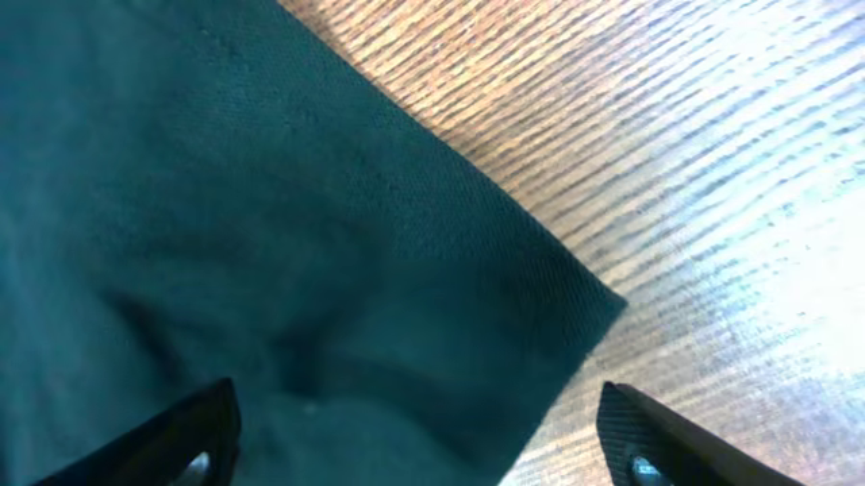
To line the gripper up with the cloth near x=257, y=238, it needs to move four centimetres to the left.
